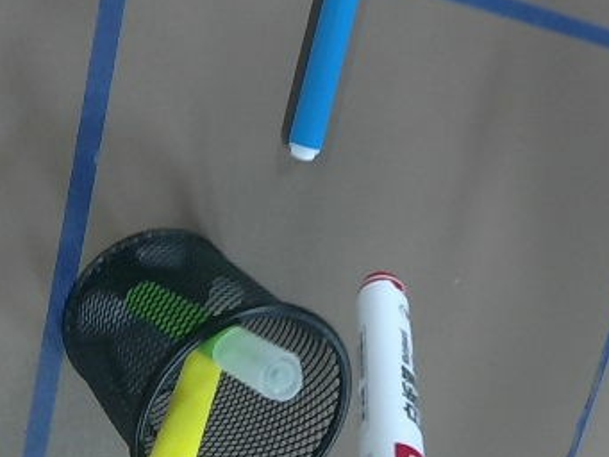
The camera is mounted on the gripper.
So how far away from us is point 263,456 in this picture, in centimeters?

about 33.9 cm

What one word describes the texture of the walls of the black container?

Mesh

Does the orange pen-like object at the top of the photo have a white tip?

The pen-like object at the top does have a white tip, but its body is blue rather than orange.

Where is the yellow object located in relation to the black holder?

The yellow object is partly inside the black holder.

Tell me how far into the scene the red pen at pixel 397,454 sits, measured from the camera. I need it in centimeters.

about 18.4 cm

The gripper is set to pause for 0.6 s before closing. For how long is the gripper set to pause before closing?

0.6 s

Can you tell me whether point 468,397 or point 134,120 is closer to the camera?

point 134,120

How far off is point 468,397 from the red pen at pixel 397,454, in centimeters?

about 35.0 cm

